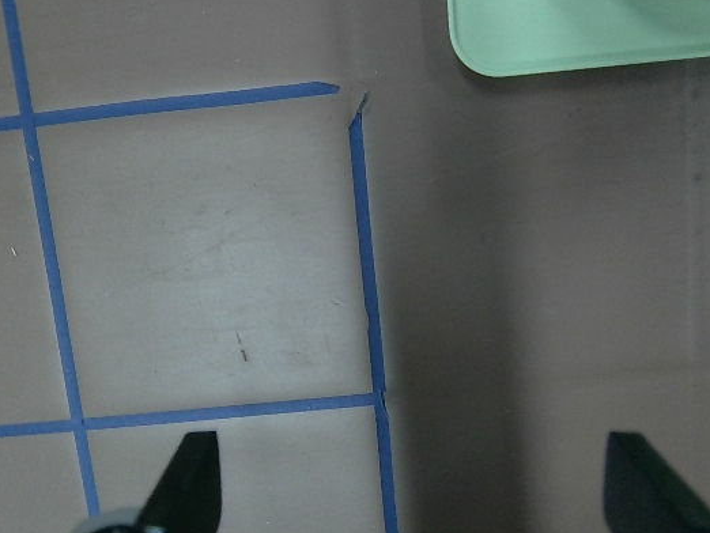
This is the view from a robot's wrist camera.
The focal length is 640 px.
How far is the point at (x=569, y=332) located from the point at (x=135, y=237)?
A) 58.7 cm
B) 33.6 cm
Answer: B
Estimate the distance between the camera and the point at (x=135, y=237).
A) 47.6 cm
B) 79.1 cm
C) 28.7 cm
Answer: A
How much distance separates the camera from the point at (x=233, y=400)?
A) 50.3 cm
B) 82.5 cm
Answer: A
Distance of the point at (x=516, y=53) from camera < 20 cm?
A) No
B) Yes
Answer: A
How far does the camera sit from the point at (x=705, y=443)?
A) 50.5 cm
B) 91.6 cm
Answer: A
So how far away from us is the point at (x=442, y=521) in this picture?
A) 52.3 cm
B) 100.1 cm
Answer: A
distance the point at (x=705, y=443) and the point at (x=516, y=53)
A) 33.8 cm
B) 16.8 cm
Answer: A
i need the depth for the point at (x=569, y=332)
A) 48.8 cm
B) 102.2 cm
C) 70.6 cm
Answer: A
